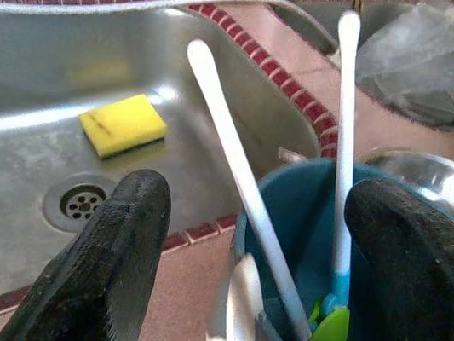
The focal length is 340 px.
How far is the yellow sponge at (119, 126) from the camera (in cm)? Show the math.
True span: about 9.3 cm
Endpoints: (89, 137), (157, 113)
Span in the image = sqrt((157 - 89)^2 + (137 - 113)^2) = 72 px
Depth = focal length * true span / span in the image = 340 * 9.3 / 72 = 43.9 cm
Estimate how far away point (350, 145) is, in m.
0.126
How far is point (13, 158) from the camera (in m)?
0.412
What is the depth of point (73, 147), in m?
0.439
